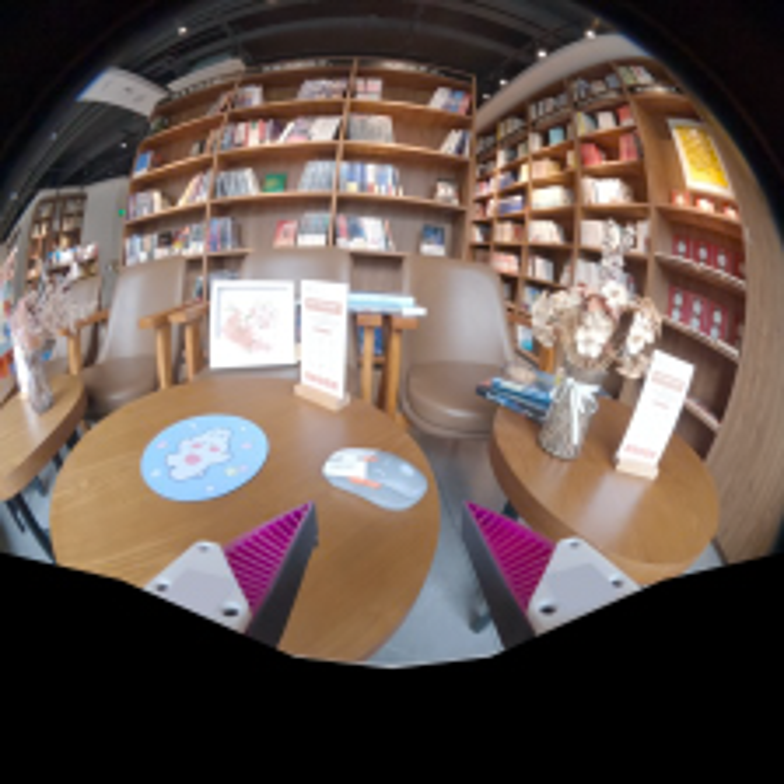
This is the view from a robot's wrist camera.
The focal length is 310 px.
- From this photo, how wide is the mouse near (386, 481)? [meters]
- about 0.058 meters
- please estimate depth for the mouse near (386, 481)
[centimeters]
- about 33.3 centimeters
